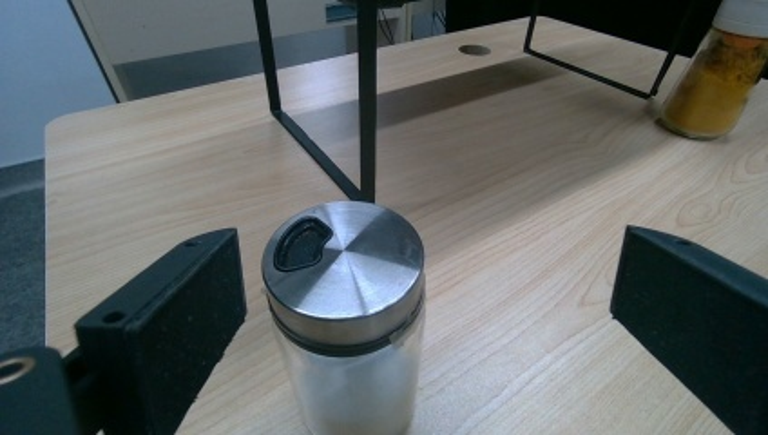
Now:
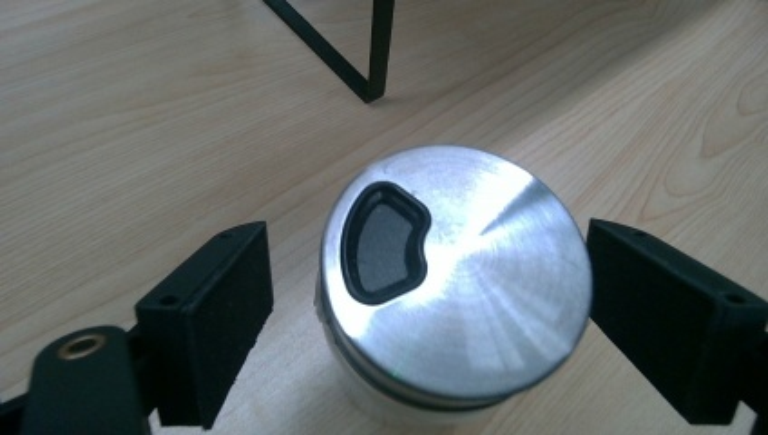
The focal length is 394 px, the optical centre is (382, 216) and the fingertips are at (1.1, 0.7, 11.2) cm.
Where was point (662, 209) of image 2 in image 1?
[602, 296]
